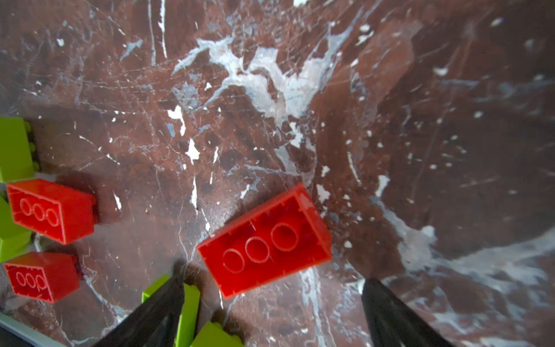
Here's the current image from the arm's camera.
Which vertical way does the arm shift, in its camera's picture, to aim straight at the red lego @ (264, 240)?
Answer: It's up.
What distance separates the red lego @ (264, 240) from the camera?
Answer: Around 3.8 in.
